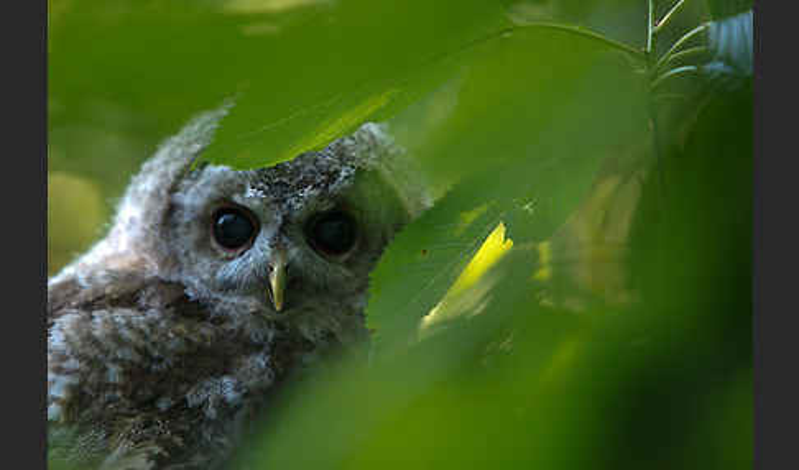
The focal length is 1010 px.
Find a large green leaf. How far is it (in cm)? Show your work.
Location: (508, 161)
Edge pixels: (374, 326), (604, 43)
Span in the image = sqrt((604 - 374)**2 + (326 - 43)**2) = 365 px
Physical span ~ 9.0 cm
Distance = focal length * physical span / span in the image = 1010 * 9.0 / 365 = 24.9 cm
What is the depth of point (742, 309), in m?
0.205
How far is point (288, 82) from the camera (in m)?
0.240
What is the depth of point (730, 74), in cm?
23.0
